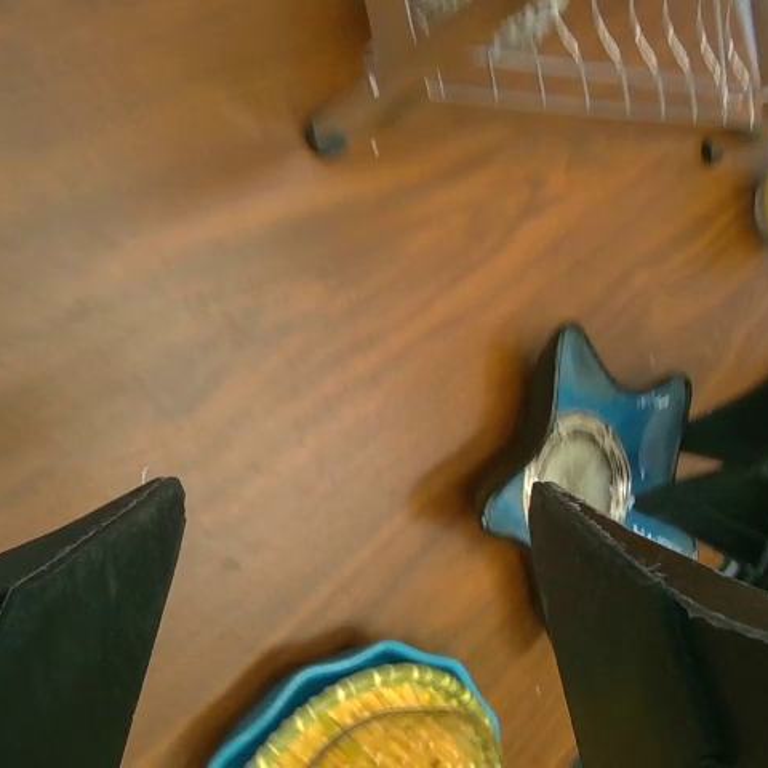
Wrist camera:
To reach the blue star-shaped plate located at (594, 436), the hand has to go right.
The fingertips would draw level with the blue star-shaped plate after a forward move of 16.7 cm.
